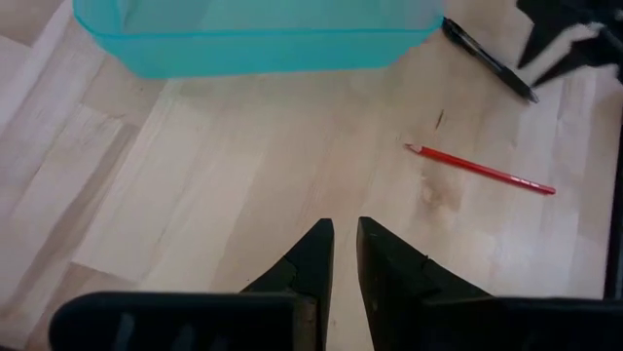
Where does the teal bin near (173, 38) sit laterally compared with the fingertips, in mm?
My estimate is 99 mm left.
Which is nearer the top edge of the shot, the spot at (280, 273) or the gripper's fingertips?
The gripper's fingertips are closer to the top edge than the spot at (280, 273).
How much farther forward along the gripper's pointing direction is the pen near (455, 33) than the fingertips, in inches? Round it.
11 in more.
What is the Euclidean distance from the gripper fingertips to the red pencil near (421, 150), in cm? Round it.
roughly 22 cm
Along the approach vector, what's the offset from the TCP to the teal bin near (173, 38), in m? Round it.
Close to 0.12 m.
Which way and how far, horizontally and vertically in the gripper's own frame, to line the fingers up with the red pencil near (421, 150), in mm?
Go 92 mm right and 23 mm down.
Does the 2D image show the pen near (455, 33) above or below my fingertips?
The pen near (455, 33) appears above the fingertips in the 2D image.
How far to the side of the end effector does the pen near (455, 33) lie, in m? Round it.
It's 0.14 m right.
